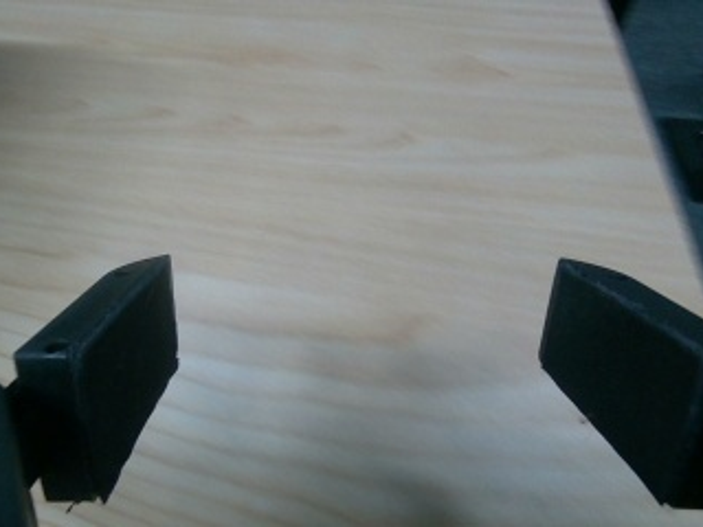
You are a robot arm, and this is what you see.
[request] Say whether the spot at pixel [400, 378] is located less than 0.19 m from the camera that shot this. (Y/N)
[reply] Y.
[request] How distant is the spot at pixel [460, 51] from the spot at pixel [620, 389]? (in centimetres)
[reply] 23.6 cm.
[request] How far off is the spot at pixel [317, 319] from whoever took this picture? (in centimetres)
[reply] 15.9 cm.
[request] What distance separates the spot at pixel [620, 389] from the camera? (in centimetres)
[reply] 8.0 cm.
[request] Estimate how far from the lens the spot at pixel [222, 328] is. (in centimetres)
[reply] 15.5 cm.
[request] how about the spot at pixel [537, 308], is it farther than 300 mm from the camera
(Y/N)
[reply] N.
